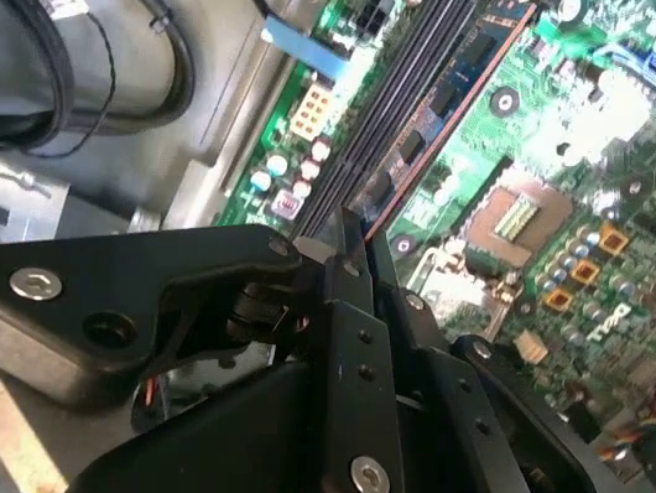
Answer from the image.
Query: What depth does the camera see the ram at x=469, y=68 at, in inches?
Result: 5.7
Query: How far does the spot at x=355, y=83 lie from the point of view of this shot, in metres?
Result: 0.188
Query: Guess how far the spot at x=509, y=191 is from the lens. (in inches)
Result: 8.4
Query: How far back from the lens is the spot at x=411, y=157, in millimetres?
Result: 152
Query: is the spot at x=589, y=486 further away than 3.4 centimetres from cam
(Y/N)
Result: Y
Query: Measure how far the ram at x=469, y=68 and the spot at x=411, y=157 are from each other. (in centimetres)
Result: 3.1
